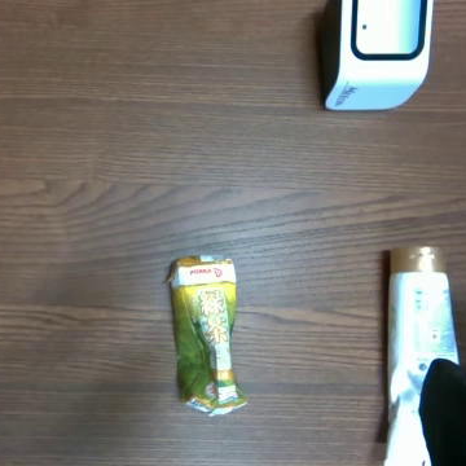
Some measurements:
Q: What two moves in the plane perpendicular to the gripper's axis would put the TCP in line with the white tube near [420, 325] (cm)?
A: It's 20.7 cm to the right and 17.1 cm down in the gripper's frame.
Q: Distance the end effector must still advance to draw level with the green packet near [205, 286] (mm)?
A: Looks like 241 mm.
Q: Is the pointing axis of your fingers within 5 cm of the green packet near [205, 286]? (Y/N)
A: N
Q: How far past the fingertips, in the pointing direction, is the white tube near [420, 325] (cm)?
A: I'd say 23.7 cm.
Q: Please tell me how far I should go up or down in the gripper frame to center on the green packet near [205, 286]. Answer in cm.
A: It's 13.2 cm down.
